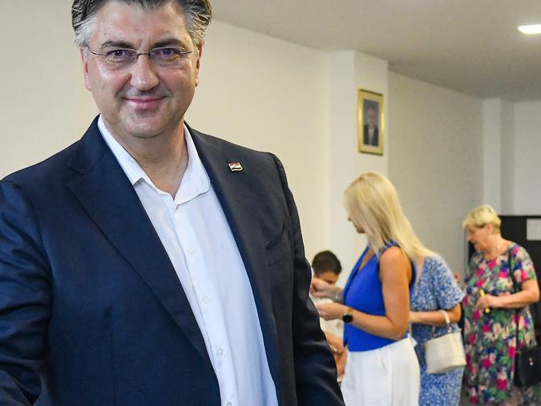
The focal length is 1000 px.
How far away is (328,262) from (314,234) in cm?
340

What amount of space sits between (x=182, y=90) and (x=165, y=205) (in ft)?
0.59

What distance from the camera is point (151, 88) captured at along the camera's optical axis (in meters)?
1.48

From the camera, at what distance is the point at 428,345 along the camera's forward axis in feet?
15.2

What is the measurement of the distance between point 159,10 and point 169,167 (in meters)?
0.25

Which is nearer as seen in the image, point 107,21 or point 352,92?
point 107,21

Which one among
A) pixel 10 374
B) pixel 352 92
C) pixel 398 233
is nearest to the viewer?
pixel 10 374

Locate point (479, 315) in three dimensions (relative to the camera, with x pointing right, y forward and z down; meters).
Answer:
(1.24, 5.84, 0.67)

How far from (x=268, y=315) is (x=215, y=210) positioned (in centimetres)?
20

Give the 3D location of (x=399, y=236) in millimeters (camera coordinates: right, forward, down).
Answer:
(551, 4227, 141)

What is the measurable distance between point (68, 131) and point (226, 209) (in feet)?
15.7

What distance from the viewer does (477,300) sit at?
588 cm

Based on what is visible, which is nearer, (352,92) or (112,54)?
(112,54)

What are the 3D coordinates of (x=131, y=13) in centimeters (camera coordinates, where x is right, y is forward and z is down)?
(-20, 147, -27)

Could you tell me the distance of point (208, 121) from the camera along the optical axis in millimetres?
7726

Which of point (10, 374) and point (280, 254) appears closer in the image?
point (10, 374)

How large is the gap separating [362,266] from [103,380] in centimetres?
288

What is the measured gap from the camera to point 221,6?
7352mm

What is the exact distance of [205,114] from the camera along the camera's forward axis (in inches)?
302

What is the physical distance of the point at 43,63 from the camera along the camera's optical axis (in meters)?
6.07

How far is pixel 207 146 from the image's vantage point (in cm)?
165

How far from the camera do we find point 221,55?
786 cm

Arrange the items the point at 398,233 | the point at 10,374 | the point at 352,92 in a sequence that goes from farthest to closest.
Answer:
the point at 352,92 > the point at 398,233 > the point at 10,374
